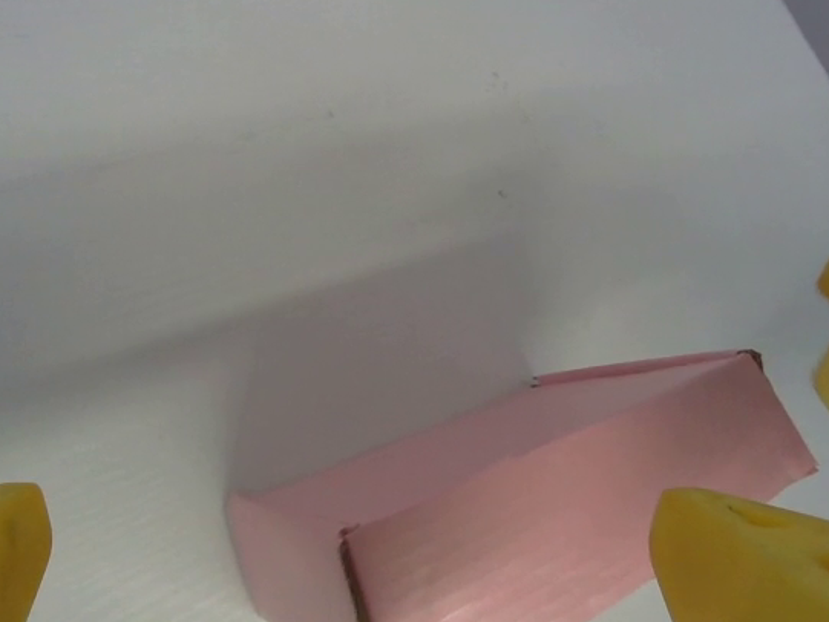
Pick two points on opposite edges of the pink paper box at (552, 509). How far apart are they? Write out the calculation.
Real size ≈ 17.2 cm
Edge pixels: (267, 619), (788, 419)
Size in pixels = √((788 − 267)² + (619 − 419)²) = 558 px
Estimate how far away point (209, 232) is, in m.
0.238
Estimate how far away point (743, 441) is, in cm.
17.5
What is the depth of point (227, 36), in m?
0.268
